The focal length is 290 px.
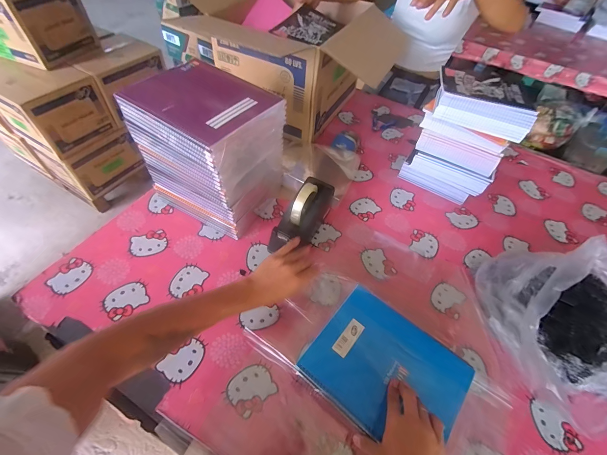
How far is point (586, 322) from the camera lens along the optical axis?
0.524 metres

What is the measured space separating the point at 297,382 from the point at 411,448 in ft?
0.734

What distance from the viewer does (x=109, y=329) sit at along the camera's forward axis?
0.351 m

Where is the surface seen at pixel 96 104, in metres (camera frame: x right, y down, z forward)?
(-1.107, -0.658, 1.531)

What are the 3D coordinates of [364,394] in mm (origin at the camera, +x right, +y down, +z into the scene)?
(102, 279, 477)

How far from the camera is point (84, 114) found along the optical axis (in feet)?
4.907

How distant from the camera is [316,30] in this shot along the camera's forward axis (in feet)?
2.586

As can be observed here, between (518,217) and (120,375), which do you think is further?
(518,217)

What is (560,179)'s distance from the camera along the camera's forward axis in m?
0.938

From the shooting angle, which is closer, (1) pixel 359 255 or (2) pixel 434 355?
(2) pixel 434 355

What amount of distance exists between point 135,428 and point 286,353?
108.4cm

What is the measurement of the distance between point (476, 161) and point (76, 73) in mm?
1900

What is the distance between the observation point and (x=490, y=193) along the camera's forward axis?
2.873ft

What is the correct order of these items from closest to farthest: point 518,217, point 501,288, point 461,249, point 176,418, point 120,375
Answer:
point 120,375 → point 176,418 → point 501,288 → point 461,249 → point 518,217

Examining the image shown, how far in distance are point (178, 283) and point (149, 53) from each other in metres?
1.657

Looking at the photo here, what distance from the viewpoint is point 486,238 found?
77.0cm

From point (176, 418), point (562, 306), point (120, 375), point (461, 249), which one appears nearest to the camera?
point (120, 375)

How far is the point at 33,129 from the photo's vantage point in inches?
54.06

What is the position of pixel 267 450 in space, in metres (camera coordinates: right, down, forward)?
(-0.060, 0.372, 0.477)

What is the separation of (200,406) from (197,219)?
0.419 m

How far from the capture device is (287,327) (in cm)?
59.4

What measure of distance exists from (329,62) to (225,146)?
1.598ft

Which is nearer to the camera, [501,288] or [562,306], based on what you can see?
[562,306]
